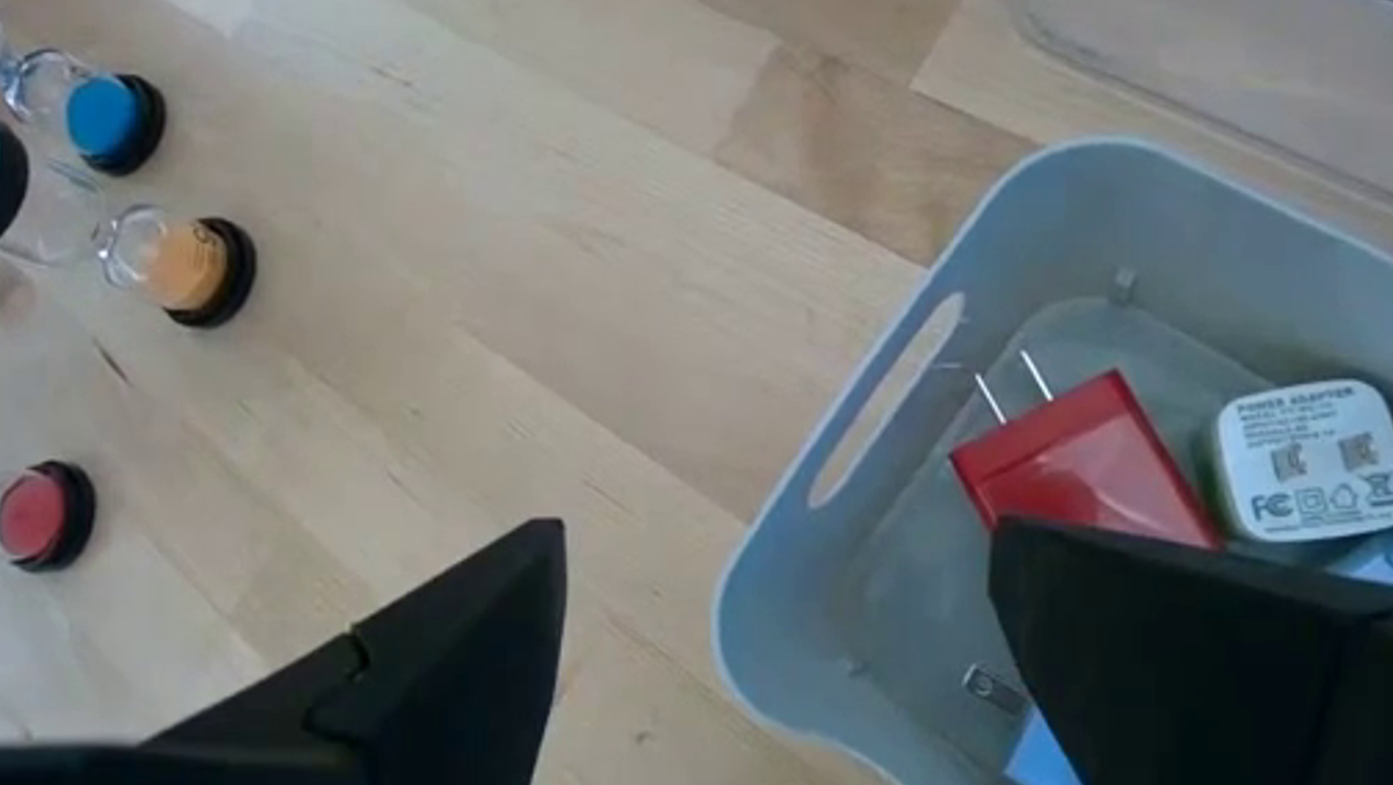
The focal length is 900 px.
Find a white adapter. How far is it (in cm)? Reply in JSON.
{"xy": [1308, 454], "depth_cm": 18.7}
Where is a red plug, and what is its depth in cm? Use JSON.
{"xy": [1084, 465], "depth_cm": 21.2}
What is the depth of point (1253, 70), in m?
0.243
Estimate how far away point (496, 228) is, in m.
0.323
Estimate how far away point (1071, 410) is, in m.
0.215
